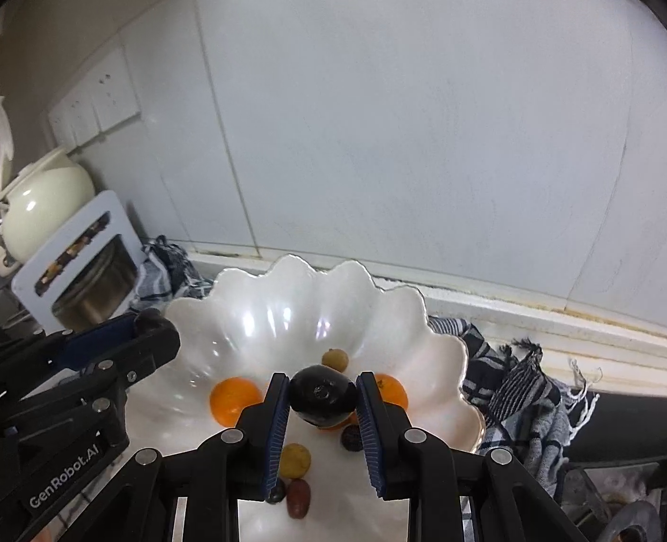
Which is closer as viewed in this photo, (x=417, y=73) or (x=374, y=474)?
(x=374, y=474)

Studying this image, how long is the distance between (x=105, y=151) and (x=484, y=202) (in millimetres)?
442

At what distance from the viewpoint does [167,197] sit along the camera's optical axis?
30.9cm

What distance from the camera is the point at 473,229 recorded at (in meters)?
0.223

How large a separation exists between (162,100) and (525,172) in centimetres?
32.6

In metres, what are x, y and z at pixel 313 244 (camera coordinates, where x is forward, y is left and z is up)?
(0.293, 0.020, 0.026)

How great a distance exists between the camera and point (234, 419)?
19.8cm

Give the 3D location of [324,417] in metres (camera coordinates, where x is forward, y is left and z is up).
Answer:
(0.103, 0.003, -0.056)

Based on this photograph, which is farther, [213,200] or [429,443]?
[213,200]

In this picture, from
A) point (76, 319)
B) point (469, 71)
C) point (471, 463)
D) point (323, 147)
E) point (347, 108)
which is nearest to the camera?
point (471, 463)

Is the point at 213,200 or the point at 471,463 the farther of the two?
the point at 213,200

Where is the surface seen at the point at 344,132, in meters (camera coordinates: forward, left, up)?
(0.206, -0.009, 0.106)

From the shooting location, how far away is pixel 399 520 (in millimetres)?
140

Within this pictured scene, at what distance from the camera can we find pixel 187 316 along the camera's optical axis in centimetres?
25.0

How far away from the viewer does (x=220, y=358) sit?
256mm

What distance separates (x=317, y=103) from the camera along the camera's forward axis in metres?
0.195

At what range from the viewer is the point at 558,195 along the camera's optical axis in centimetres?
17.1

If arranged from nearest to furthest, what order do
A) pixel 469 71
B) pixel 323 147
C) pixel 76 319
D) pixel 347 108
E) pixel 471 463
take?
pixel 471 463 < pixel 469 71 < pixel 347 108 < pixel 323 147 < pixel 76 319

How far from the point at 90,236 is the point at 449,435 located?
425mm

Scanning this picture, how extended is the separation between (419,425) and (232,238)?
0.272 metres

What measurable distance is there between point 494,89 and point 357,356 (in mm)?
245

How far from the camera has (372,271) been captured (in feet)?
0.955

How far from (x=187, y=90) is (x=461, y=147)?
0.778 ft
